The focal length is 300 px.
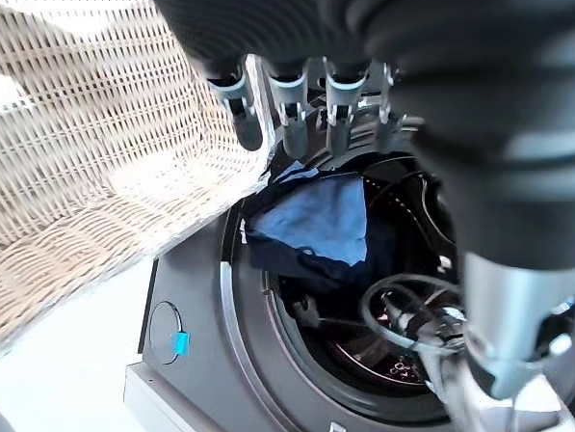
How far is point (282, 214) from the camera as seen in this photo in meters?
0.420

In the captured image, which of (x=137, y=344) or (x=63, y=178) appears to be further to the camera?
(x=137, y=344)

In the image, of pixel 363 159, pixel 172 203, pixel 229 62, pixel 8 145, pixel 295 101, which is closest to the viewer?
pixel 229 62

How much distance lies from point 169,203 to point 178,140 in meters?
0.076

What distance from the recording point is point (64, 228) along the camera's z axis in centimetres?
26.6

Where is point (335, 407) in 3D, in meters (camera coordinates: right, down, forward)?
(0.065, 0.257, 0.393)

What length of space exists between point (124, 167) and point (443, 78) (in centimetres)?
30.4

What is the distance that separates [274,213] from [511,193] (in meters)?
0.374

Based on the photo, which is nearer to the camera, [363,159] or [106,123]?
[106,123]

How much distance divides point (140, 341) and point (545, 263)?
2.449 feet

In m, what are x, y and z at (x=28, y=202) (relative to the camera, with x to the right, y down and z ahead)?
(-0.202, -0.010, 0.251)

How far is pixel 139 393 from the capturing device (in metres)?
0.605

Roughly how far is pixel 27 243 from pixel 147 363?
47.4cm

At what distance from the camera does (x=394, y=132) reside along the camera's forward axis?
144mm

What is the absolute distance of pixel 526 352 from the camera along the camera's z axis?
70mm

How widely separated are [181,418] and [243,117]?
57.1 centimetres

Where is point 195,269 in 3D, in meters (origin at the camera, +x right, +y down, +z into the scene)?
(-0.169, 0.099, 0.563)

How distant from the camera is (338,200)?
41.6 centimetres

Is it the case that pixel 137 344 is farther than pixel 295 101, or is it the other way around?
pixel 137 344

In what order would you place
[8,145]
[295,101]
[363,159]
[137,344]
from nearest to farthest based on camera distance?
[295,101] → [8,145] → [363,159] → [137,344]

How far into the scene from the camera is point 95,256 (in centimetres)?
24.4

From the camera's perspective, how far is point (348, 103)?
150 mm

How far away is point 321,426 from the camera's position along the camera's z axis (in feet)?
1.315
